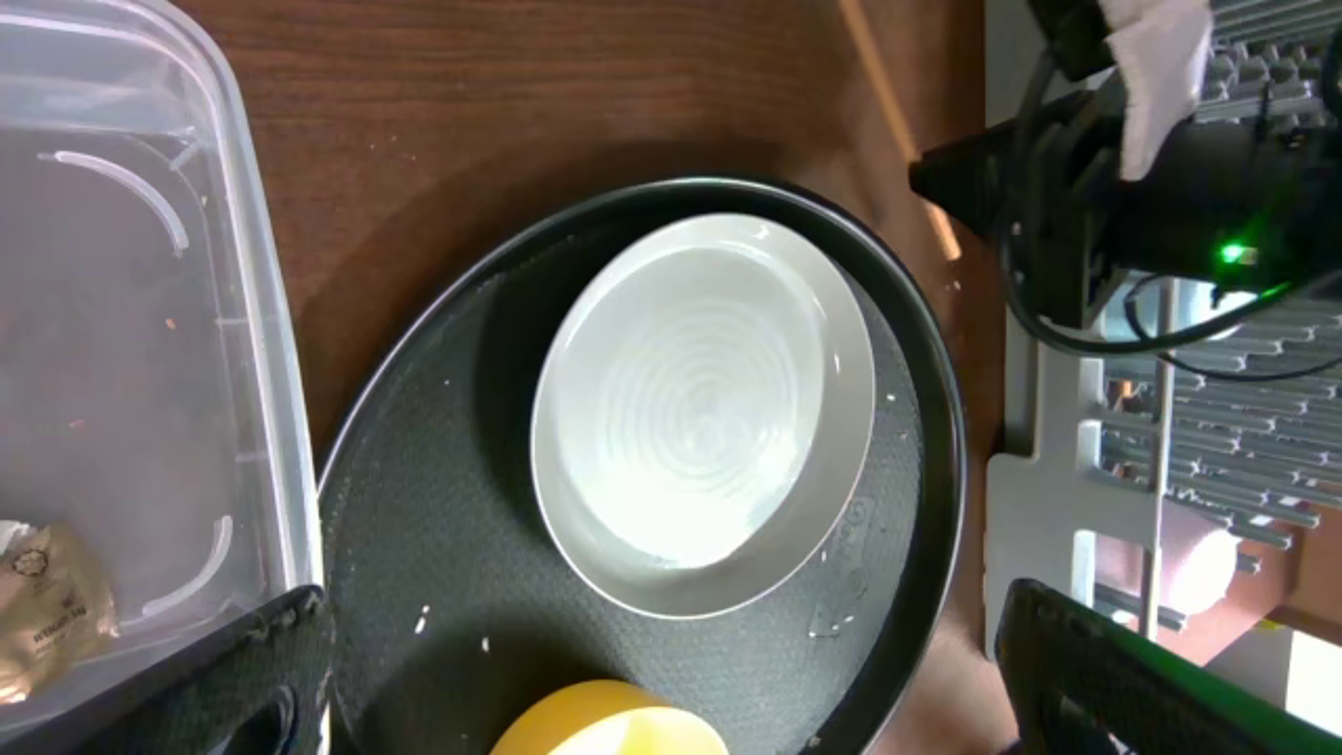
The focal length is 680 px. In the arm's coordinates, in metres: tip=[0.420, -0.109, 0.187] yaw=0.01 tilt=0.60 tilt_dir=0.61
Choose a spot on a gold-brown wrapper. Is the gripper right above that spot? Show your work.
Gold-brown wrapper: at (42, 611)
Going straight down, the gripper lands at: (423, 405)
Offset right in the picture ≈ -0.112 m
Offset up in the picture ≈ -0.050 m
Picture right, in the arm's axes = (cos(yaw), sin(yaw)) = (cos(0.01), sin(0.01)) = (1.000, 0.010)
Picture up, in the arm's axes = (-sin(yaw), cos(yaw)) = (-0.010, 1.000)
Move = offset right * picture right + offset up * picture up = -0.112 * (1.000, 0.010) + (-0.050) * (-0.010, 1.000) = (-0.112, -0.051) m
Target = tip + move = (0.420, -0.109) + (-0.112, -0.051) = (0.308, -0.160) m
Distance to move = sqrt((-0.112)^2 + (-0.051)^2) = 0.123 m
Lined up (within 0.02 m)? 0.123 >= 0.02, so no
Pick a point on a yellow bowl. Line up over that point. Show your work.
Yellow bowl: at (611, 720)
Going straight down, the gripper lands at: (423, 405)
Offset right in the picture ≈ 0.060 m
Offset up in the picture ≈ -0.126 m
Picture right, in the arm's axes = (cos(yaw), sin(yaw)) = (cos(0.01), sin(0.01)) = (1.000, 0.010)
Picture up, in the arm's axes = (-sin(yaw), cos(yaw)) = (-0.010, 1.000)
Move = offset right * picture right + offset up * picture up = 0.060 * (1.000, 0.010) + (-0.126) * (-0.010, 1.000) = (0.061, -0.125) m
Target = tip + move = (0.420, -0.109) + (0.061, -0.125) = (0.481, -0.234) m
Distance to move = sqrt(0.061^2 + (-0.125)^2) = 0.139 m
Lined up before the move (within 0.02 m)? 0.139 >= 0.02, so no
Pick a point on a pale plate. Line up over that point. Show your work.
Pale plate: at (703, 410)
Going straight down, the gripper lands at: (423, 405)
Offset right in the picture ≈ 0.128 m
Offset up in the picture ≈ -0.012 m
Picture right, in the arm's axes = (cos(yaw), sin(yaw)) = (cos(0.01), sin(0.01)) = (1.000, 0.010)
Picture up, in the arm's axes = (-sin(yaw), cos(yaw)) = (-0.010, 1.000)
Move = offset right * picture right + offset up * picture up = 0.128 * (1.000, 0.010) + (-0.012) * (-0.010, 1.000) = (0.128, -0.011) m
Target = tip + move = (0.420, -0.109) + (0.128, -0.011) = (0.548, -0.120) m
Distance to move = sqrt(0.128^2 + (-0.011)^2) = 0.128 m
Lined up before the move (within 0.02 m)? 0.128 >= 0.02, so no
